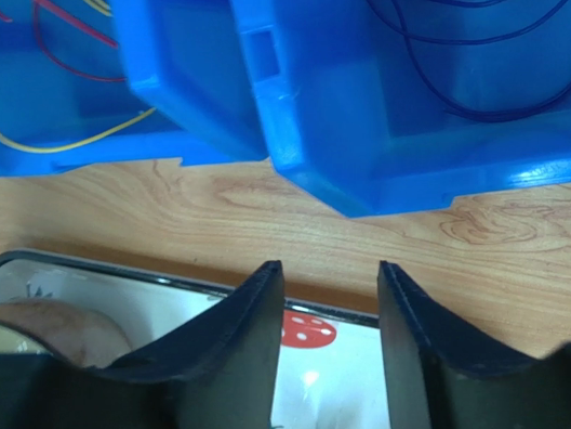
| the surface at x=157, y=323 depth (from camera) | 12.7 inches |
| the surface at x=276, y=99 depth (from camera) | 4.9 inches |
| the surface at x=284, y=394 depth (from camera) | 12.0 inches |
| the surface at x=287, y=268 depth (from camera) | 10.9 inches |
